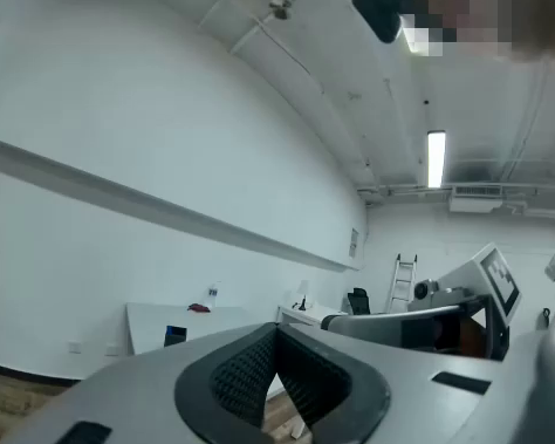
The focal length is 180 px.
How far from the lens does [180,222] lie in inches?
44.43

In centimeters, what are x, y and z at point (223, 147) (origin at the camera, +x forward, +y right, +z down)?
(125.3, -40.1, -56.8)

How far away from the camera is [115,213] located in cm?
81.8

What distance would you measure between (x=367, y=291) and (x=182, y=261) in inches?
147.75

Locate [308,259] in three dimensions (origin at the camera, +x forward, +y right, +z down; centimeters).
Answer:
(230.5, 41.7, 49.7)

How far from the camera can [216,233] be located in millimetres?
1333

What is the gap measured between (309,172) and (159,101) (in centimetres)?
170.8

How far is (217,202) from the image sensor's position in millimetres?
1200

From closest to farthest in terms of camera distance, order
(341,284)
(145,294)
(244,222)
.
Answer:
1. (145,294)
2. (244,222)
3. (341,284)

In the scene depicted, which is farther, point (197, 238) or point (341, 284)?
point (341, 284)

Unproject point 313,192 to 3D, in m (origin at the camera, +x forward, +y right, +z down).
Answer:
(2.203, 0.447, -0.371)

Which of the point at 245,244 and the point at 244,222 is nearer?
the point at 244,222

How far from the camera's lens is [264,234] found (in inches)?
60.23

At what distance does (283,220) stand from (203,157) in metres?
0.94

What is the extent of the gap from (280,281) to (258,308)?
0.40 m

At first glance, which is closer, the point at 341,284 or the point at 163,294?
the point at 163,294

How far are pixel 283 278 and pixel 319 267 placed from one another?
2.571 feet

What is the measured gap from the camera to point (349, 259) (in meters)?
3.16

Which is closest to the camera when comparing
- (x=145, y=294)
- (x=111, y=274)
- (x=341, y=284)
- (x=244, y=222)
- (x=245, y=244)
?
(x=111, y=274)

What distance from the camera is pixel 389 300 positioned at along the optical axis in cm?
306.1

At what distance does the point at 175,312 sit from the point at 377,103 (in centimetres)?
288.2

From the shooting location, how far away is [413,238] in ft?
10.70

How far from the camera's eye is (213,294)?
1.24 metres
